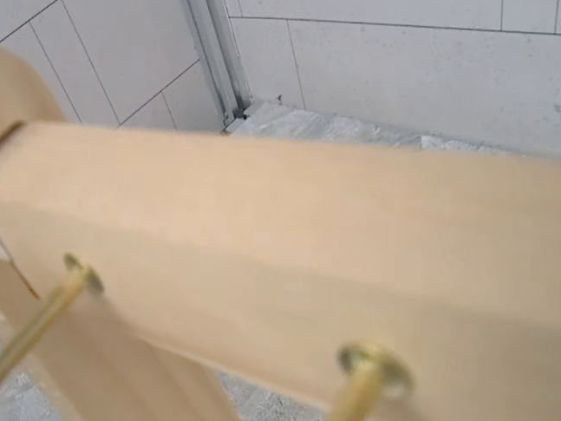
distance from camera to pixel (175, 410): 5 inches
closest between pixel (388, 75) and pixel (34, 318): pixel (34, 318)
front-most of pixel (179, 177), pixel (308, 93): pixel (179, 177)
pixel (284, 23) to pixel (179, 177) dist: 23 inches
